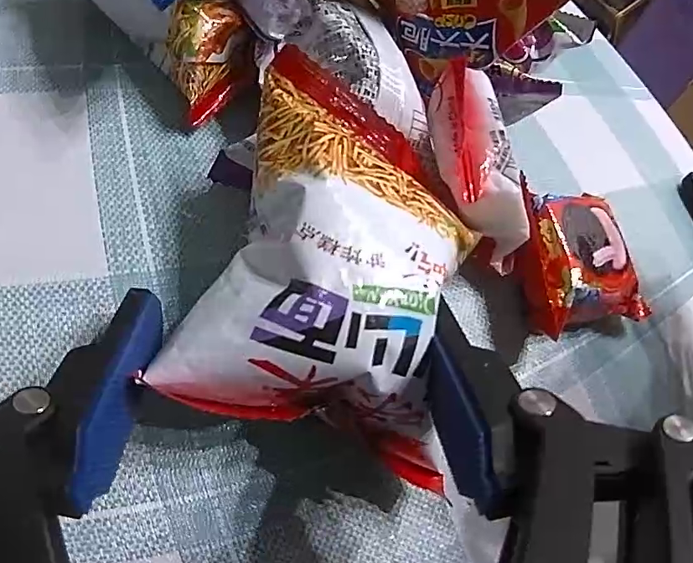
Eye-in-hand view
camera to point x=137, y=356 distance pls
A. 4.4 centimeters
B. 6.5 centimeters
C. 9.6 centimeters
C
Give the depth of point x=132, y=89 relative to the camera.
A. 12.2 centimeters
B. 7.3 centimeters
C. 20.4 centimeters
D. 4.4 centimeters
C
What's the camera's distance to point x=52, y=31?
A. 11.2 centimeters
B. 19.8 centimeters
B
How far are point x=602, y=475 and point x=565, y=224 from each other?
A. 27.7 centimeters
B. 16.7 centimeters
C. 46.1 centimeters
B
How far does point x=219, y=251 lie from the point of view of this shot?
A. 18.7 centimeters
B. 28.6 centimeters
A
